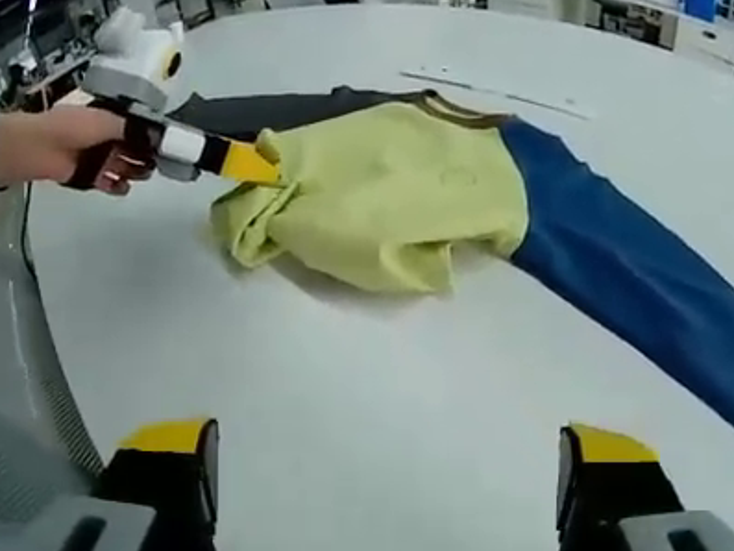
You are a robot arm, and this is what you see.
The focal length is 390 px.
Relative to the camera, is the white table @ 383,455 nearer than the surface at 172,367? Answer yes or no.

Yes.

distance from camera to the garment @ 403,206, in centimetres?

26.0 centimetres.

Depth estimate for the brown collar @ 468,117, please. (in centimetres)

39.5 centimetres.

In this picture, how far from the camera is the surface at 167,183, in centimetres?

40.7 centimetres.

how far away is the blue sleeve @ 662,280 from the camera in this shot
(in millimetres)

221 millimetres.

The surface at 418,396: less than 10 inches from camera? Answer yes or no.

Yes.

